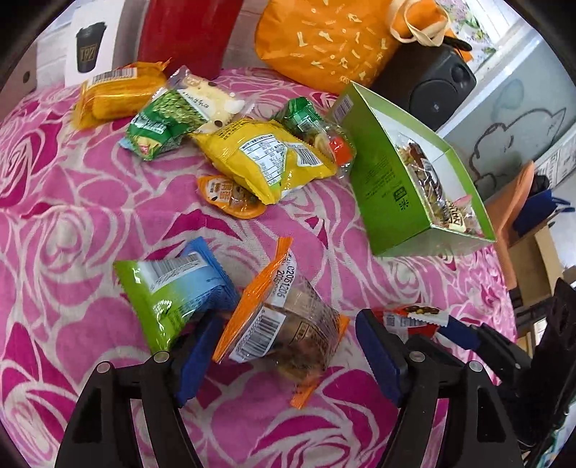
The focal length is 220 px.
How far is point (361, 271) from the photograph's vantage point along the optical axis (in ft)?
0.587

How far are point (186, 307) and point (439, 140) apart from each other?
1.499ft

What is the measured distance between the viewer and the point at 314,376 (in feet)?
0.352

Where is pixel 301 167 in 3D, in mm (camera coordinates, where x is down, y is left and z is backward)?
(-66, -10, -164)

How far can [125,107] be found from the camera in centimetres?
12.7

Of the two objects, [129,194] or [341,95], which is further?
[341,95]

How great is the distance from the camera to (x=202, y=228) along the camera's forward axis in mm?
134

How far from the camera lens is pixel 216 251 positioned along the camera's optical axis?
133mm

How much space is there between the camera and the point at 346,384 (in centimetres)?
12.8

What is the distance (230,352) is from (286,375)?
0.044 meters

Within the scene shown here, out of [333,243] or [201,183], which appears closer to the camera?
[201,183]

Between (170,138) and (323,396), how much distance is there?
8.16 inches

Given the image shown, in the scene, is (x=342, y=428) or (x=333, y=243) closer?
(x=342, y=428)

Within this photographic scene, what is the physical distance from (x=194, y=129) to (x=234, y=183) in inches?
2.14

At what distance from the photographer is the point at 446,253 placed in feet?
0.839

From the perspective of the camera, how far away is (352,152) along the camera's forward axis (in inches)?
7.59

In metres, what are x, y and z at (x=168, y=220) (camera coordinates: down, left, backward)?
(-0.021, 0.077, -0.126)

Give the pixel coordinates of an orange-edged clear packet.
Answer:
(284, 324)
